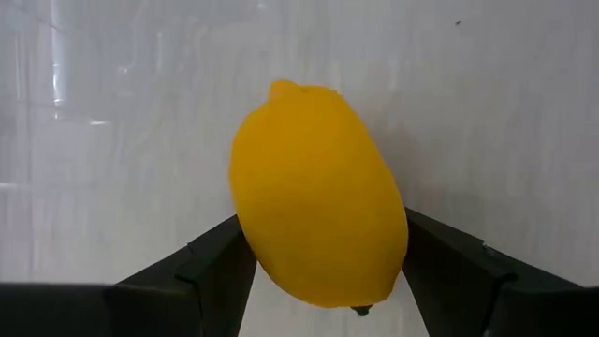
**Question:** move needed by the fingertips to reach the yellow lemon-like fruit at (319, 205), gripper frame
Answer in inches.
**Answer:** left: 0.2 in; up: 0.9 in; back: 1.1 in

